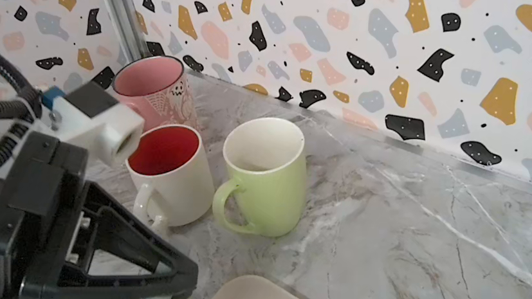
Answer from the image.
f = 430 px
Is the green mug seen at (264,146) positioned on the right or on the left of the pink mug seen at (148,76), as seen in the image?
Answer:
right
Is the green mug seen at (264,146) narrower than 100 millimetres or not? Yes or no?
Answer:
yes
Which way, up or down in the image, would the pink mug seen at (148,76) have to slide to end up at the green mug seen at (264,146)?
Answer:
down
